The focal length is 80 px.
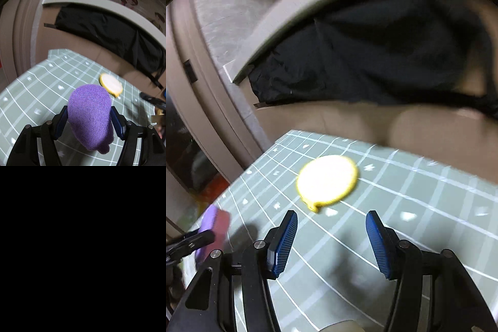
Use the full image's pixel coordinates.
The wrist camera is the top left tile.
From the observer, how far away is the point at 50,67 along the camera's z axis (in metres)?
0.27

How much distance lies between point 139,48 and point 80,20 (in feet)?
1.01

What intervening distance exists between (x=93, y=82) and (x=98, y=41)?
0.20 m

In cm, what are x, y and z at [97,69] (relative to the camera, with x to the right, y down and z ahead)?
(6.9, -6.5, 36.1)

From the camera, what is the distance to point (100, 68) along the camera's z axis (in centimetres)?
37.2

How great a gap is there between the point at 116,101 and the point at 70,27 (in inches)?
16.02

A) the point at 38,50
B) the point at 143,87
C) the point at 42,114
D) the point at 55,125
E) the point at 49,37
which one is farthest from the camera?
the point at 38,50

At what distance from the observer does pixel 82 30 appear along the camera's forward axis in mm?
319

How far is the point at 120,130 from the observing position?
63 millimetres

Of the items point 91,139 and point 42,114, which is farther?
point 42,114

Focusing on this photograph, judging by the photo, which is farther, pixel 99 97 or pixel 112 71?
pixel 112 71

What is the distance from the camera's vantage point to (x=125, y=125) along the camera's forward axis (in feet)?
0.21

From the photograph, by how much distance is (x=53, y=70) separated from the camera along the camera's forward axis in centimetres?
25.8

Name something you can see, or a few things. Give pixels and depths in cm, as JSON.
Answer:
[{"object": "purple sponge", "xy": [90, 114], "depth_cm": 9.6}, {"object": "green grid mat", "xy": [37, 89], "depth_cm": 18.8}, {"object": "black cloth", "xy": [108, 29], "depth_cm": 27.4}]

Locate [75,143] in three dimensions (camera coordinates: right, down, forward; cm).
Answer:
(-1.9, 12.3, 12.6)

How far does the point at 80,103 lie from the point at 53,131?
2.10 inches

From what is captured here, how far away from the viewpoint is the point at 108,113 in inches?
3.94

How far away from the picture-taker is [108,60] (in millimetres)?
371
